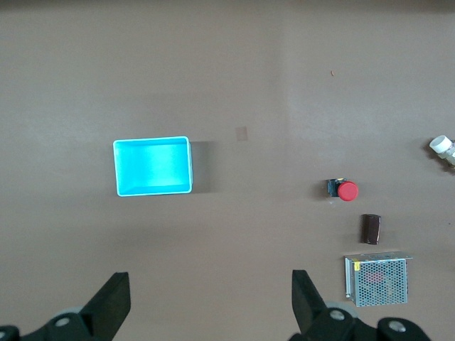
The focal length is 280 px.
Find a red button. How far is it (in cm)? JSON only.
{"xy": [348, 190], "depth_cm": 52.0}
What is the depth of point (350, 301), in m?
0.615
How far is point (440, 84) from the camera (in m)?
0.579
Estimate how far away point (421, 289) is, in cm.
61.2
